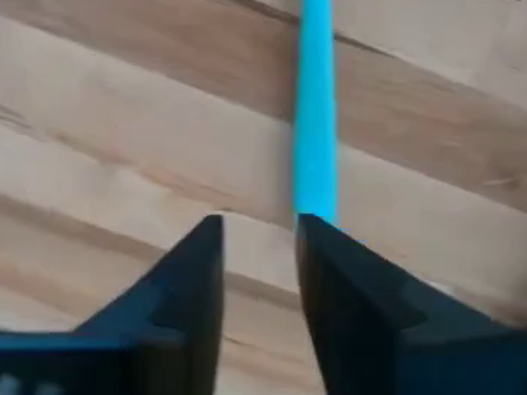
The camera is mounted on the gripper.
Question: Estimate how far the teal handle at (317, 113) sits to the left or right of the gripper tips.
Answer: 3.2 cm to the right.

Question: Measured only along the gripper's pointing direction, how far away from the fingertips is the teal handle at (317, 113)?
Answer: About 10.4 cm.

